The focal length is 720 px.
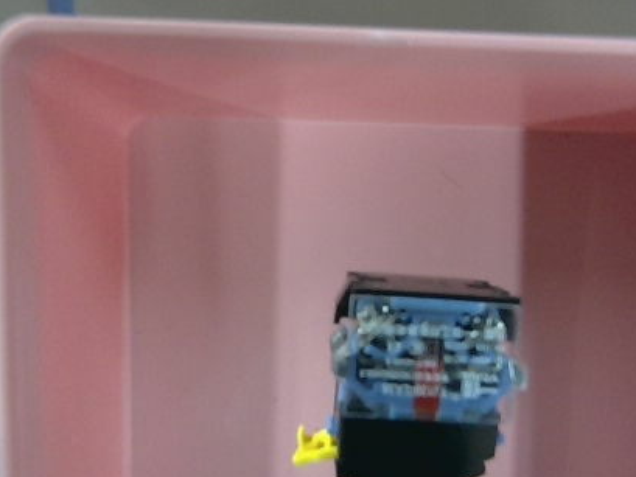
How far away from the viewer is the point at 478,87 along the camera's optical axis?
23.4 cm

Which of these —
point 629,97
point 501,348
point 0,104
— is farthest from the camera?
point 629,97

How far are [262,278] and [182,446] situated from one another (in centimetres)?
7.4

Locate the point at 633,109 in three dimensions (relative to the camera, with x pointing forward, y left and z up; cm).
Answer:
(26.4, -11.6, 4.8)

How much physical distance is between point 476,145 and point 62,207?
15.5 centimetres

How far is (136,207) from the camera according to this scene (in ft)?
0.93

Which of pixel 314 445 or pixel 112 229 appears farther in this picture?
pixel 112 229

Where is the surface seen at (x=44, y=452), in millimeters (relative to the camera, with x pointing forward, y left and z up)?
(218, 83, -65)

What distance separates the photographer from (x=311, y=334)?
0.937 feet

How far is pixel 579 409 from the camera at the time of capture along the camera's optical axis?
28.9cm

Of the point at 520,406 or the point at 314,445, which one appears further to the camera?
the point at 520,406

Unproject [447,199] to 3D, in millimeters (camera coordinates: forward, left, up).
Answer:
(285, -51, 15)

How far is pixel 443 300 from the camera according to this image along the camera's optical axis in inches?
5.31

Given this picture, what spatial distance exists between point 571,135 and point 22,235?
0.20m

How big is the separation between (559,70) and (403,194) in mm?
86

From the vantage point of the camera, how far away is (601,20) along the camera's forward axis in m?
0.28

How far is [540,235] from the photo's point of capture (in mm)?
286

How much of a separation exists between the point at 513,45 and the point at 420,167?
9.2 cm

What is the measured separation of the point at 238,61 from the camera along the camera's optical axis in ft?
0.71

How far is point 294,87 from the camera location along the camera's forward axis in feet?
0.79

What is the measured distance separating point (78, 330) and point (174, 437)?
68 millimetres

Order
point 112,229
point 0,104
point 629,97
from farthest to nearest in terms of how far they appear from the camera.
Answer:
point 112,229 → point 629,97 → point 0,104
